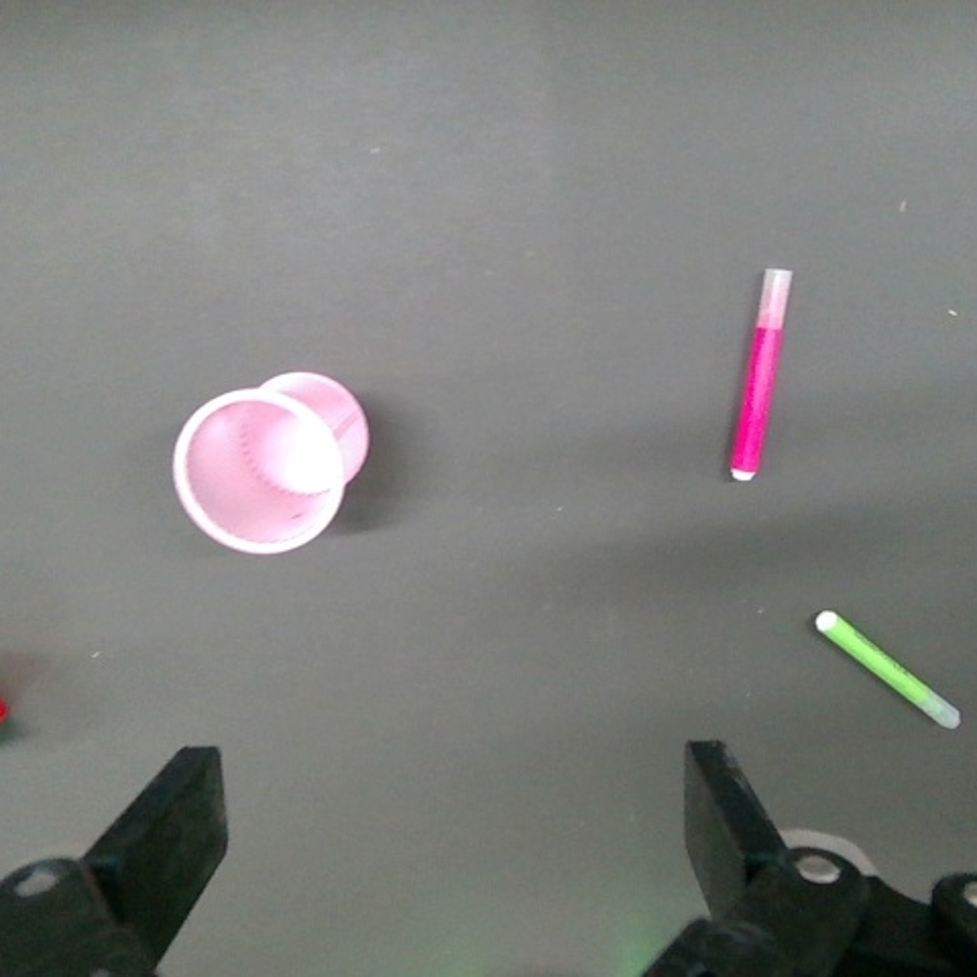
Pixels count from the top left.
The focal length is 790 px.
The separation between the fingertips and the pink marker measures 15.6 in.
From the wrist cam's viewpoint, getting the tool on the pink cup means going up.
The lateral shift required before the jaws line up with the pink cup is 5.7 in left.
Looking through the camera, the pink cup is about 20.0 in away.
